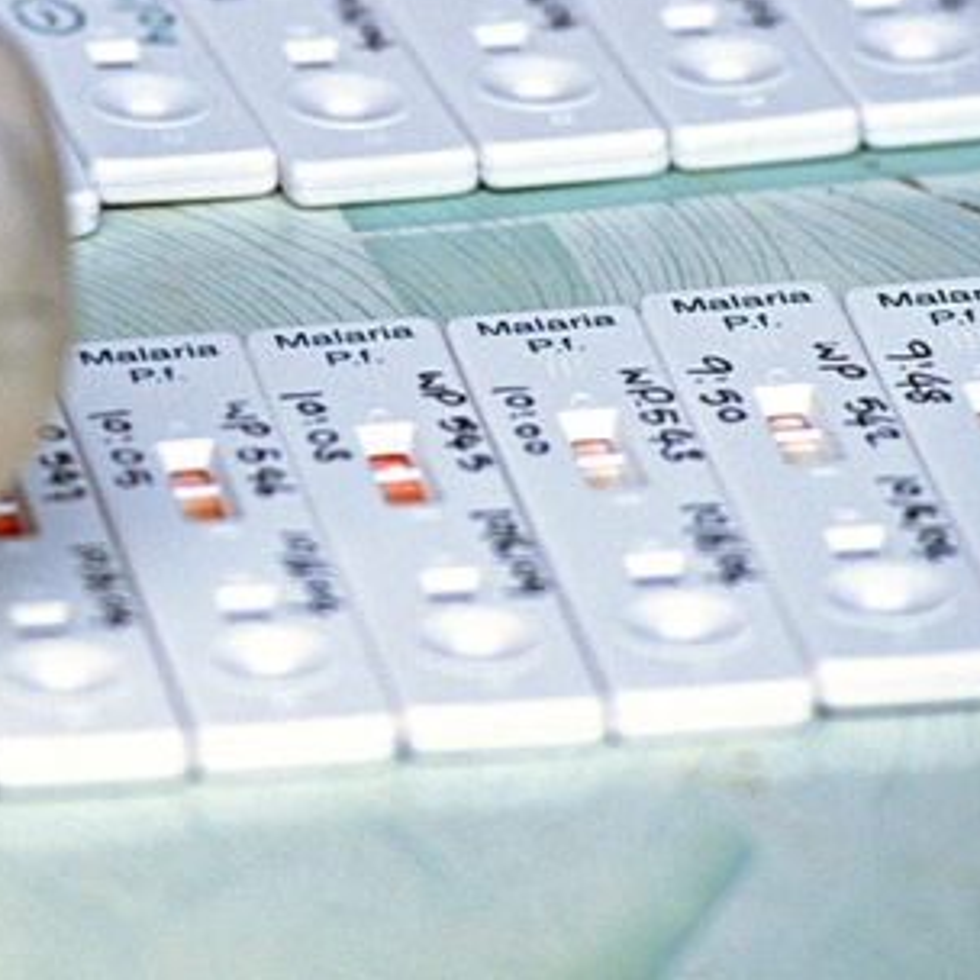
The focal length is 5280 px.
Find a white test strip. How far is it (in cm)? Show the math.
Pixel: (227, 556)
Opposite edges: (127, 340), (320, 762)
Apparent size = √((320 - 127)² + (762 - 340)²) = 464 px
Real size ≈ 4.4 cm
Distance = focal length × real size / apparent size = 5280 × 4.4 / 464 = 50.1 cm
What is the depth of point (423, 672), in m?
0.489
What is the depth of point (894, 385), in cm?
52.9
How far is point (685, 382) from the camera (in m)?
0.529
